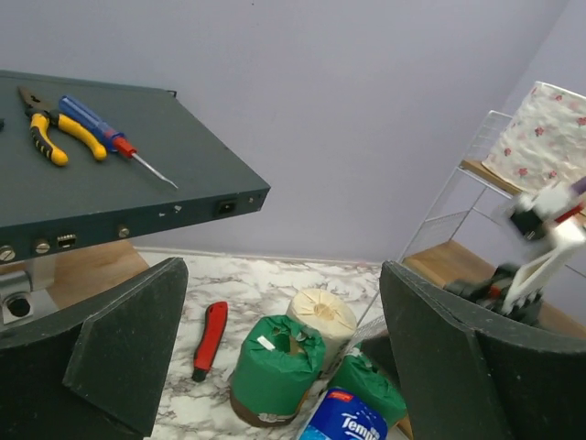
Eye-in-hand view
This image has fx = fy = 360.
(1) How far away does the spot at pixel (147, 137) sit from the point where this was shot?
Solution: Its depth is about 455 millimetres.
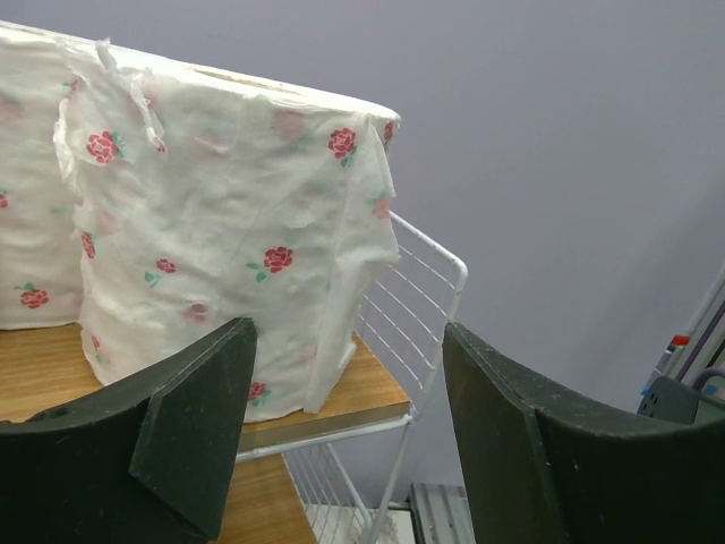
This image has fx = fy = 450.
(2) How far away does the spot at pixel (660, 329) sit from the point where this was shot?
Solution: Its depth is about 588 millimetres.
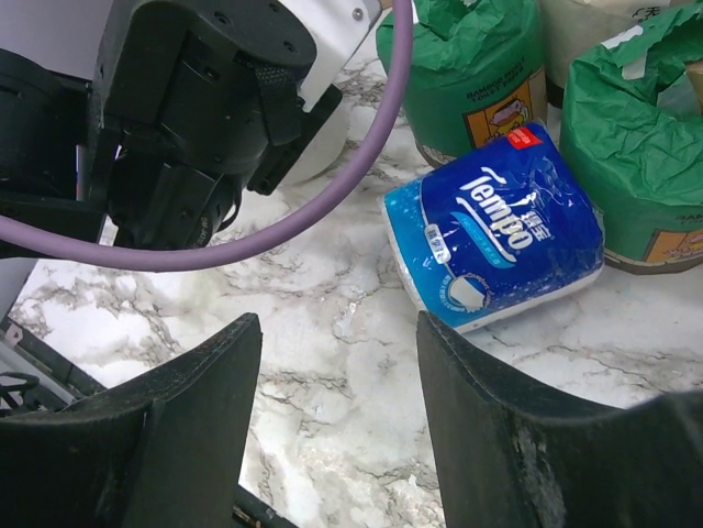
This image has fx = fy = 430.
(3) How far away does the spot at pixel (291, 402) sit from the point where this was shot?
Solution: Its depth is about 373 millimetres.
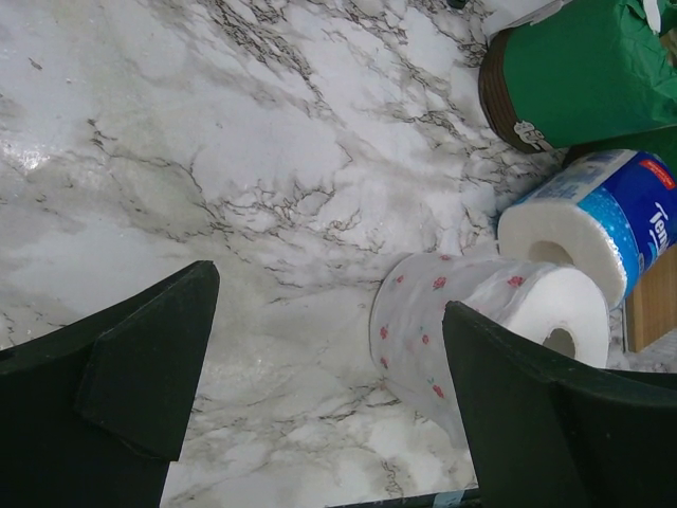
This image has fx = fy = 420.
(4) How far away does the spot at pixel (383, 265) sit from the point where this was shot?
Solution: Its depth is about 313 millimetres.
